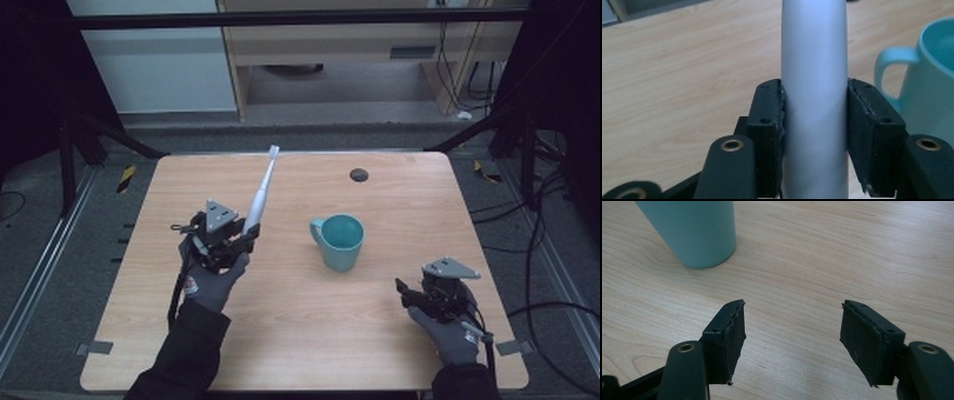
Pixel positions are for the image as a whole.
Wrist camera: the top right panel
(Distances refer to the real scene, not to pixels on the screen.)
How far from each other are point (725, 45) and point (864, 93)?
0.303 m

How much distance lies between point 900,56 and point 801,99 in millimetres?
166

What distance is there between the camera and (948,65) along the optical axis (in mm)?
262

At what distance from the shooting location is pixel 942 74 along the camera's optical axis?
0.199m

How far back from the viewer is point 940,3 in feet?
1.390

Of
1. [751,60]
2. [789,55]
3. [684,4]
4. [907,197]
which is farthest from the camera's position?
[684,4]

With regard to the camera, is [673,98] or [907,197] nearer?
[907,197]

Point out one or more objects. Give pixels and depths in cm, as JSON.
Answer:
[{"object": "pale handle", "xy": [814, 91], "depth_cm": 8.8}]

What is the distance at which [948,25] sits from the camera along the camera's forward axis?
24.1 centimetres

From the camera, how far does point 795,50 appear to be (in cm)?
9.0

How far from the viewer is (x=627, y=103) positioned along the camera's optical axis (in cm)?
30.9

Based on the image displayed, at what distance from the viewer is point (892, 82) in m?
0.321

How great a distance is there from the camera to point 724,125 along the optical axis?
288mm

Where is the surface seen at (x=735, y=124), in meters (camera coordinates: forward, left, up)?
(0.289, 0.044, -0.026)

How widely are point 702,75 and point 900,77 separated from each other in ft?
0.789

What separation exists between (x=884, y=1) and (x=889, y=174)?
0.419 metres

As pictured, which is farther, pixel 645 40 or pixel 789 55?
pixel 645 40

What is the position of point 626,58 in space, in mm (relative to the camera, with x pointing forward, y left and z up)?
(356, 198, 54)
